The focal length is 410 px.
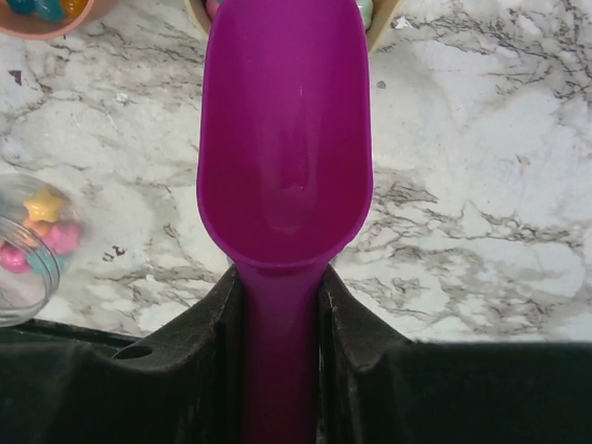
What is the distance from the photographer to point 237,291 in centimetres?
11.7

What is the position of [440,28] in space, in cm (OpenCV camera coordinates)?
(8.8, -11.7, 24.4)

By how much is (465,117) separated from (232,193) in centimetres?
20.7

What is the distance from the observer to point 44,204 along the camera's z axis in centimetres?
28.1

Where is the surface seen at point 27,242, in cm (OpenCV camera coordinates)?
(-19.0, 1.5, 29.1)

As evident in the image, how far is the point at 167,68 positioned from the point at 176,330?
0.207 meters

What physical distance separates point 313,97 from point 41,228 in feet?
0.762

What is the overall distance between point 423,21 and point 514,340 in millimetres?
318

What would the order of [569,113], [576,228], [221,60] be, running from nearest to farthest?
[221,60] < [569,113] < [576,228]

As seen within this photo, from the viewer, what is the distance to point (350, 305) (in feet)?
0.339

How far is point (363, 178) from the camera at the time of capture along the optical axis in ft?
0.438

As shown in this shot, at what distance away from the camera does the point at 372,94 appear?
10.41 inches

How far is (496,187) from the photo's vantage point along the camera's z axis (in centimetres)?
30.6

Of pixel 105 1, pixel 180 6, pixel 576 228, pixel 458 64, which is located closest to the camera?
pixel 105 1

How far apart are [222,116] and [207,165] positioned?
0.082ft

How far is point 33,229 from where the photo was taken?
11.24 inches

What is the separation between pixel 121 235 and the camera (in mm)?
314

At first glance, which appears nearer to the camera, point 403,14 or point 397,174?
point 403,14

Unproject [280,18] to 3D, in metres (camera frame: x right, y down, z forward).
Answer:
(-0.006, -0.078, 0.155)

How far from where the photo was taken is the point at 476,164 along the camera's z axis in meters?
0.295

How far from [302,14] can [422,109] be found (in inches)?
5.60

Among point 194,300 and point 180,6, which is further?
point 194,300
